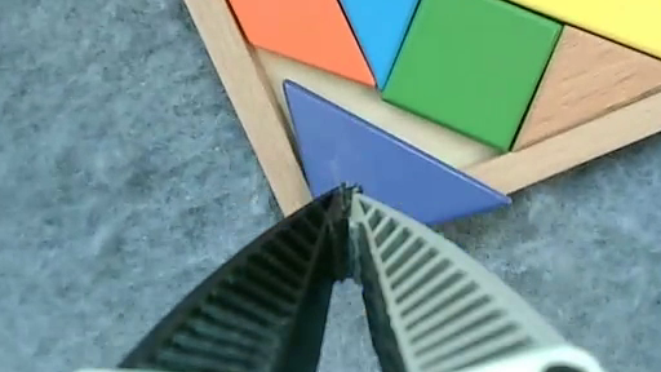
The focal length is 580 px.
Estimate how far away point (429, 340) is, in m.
0.085
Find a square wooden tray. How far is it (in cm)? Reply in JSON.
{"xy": [220, 29], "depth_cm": 15.3}
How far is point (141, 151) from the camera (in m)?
0.167
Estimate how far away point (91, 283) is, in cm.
17.2
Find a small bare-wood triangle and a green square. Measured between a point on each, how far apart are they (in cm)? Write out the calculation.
Small bare-wood triangle: at (595, 82), depth: about 14.5 cm
Green square: at (471, 62), depth: about 14.7 cm
Difference in the image plane: about 3.1 cm
Depth difference = 14.7 - 14.5 = 0.2 cm
Distance = sqrt(difference in the image plane^2 + depth difference^2) = sqrt(3.1^2 + 0.2^2) = 3.1 cm
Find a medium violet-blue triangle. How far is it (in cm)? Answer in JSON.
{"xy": [371, 164], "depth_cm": 14.9}
